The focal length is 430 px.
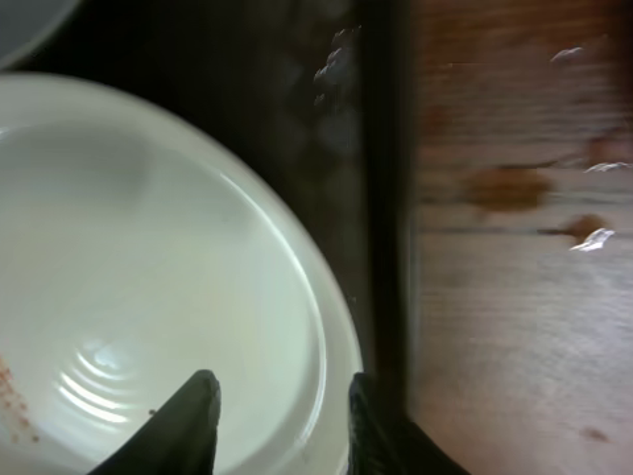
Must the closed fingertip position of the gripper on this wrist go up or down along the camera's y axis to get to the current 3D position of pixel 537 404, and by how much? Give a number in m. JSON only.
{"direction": "down", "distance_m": 0.025}

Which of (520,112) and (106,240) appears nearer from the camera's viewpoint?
(520,112)

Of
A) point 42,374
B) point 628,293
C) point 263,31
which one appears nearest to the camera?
point 263,31

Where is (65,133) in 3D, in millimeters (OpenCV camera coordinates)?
(-77, -32, 124)

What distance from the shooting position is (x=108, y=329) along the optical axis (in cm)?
15.2

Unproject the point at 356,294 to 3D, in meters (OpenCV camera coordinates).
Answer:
(0.013, 0.019, 0.147)

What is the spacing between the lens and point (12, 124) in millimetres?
123

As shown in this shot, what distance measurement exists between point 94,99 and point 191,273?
0.061m

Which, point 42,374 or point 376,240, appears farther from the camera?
point 42,374

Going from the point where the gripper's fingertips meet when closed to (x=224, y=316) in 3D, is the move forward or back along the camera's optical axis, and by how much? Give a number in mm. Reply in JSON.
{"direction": "forward", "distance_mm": 52}

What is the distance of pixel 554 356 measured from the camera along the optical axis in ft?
0.492

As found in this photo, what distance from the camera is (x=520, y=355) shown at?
0.152 m

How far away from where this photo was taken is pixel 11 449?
0.546 ft

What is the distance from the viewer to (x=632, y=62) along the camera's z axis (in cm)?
11.1

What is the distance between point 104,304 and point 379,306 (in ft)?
0.320

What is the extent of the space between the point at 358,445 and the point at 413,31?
0.099m

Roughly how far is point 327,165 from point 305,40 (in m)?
0.035

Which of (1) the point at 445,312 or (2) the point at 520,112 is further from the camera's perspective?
(1) the point at 445,312

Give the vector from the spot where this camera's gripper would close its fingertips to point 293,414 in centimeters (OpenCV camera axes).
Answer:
(0.0, 3.1, 6.4)

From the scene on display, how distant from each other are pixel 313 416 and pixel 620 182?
12.1cm

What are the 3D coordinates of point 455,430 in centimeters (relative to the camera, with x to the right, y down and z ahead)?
(5.3, 7.4, 16.9)

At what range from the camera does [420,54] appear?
4.50 inches

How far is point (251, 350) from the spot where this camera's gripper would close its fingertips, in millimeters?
58

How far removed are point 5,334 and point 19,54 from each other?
0.104 metres

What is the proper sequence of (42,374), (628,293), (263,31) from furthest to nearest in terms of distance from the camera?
(42,374) > (628,293) > (263,31)

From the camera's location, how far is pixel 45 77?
0.373 feet

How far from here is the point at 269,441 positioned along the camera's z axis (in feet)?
0.533
